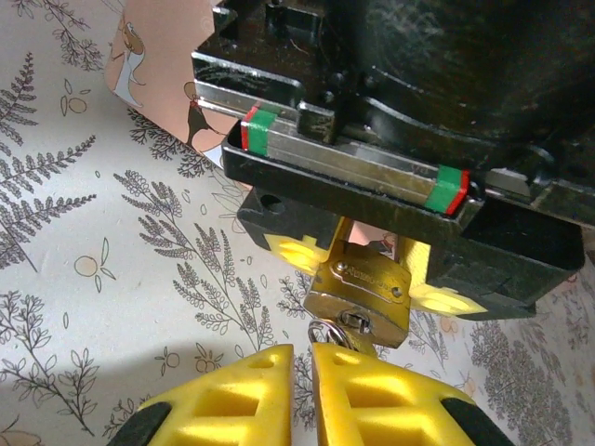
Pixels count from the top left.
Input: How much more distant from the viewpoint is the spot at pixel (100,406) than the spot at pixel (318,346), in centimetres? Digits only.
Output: 4.6
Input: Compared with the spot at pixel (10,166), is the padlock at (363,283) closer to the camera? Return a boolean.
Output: true
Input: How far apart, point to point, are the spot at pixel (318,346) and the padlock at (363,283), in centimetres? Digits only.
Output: 2.3
